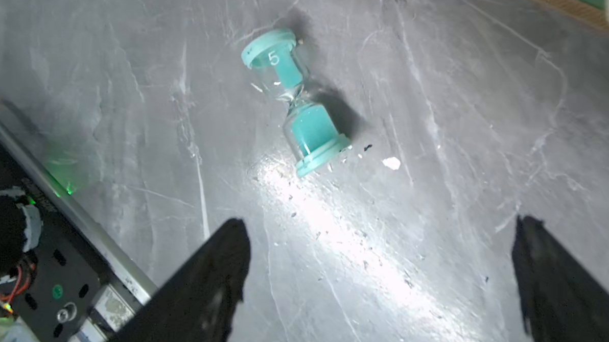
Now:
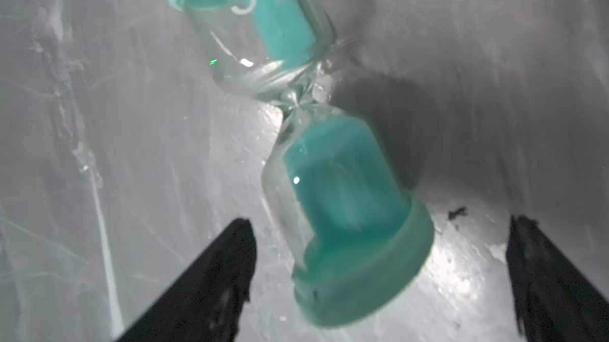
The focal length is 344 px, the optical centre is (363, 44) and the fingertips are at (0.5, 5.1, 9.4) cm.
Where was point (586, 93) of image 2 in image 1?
[413, 86]
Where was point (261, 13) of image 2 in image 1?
[280, 65]
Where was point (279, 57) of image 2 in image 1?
[286, 81]
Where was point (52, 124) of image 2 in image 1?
[177, 135]
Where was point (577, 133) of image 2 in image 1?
[411, 104]
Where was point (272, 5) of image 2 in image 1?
[284, 62]
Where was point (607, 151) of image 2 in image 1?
[423, 109]
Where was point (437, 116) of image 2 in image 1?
[355, 104]
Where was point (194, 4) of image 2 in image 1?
[255, 66]
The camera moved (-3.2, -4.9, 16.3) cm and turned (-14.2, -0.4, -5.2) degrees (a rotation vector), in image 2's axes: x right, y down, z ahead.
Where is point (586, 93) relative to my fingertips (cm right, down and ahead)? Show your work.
In image 1: (413, 86)
Lens distortion: small
With the camera's turn undone = (413, 86) rotated by (14.2, 0.4, 5.2) degrees = (415, 5)
Disparity in x = 415 - 586 = -171 px
Pixels from centre = 415 - 363 = 52 px
Depth = (focal length · move right - pixels from centre · move ahead) / disparity = (344 · (-3.2) - 52 · 16.3) / (-171) = (-1100.8 - 847.6) / (-171) = -1948.4 / (-171) = 11.4 cm
Right of the camera = (x - centre x) · depth / focal length = (586 - 363) · 11.4 / 344 = 7.4 cm
Down from the camera = (y - centre y) · depth / focal length = (93 - 44) · 11.4 / 344 = 1.6 cm
From the fingertips = (right, down, depth) - fingertips = (7.4, 1.6, 11.4) - (0.5, 5.1, 9.4) = (6.9, -3.5, 2.0) cm
Would closing now pinch that exact spot? no
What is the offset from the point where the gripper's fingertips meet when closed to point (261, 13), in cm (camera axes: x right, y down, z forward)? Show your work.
In image 1: (280, 65)
Lens distortion: small, but non-square pixels can throw off triangulation
Estimated depth ≈ 10.1 cm
Right of the camera = (x - centre x) · depth / focal length = (261 - 363) · 10.1 / 344 = -3.0 cm
Down from the camera = (y - centre y) · depth / focal length = (13 - 44) · 10.1 / 344 = -0.9 cm
From the fingertips = (right, down, depth) - fingertips = (-3.0, -0.9, 10.1) - (0.5, 5.1, 9.4) = (-3.5, -6.0, 0.7) cm
Would closing now pinch that exact spot? no
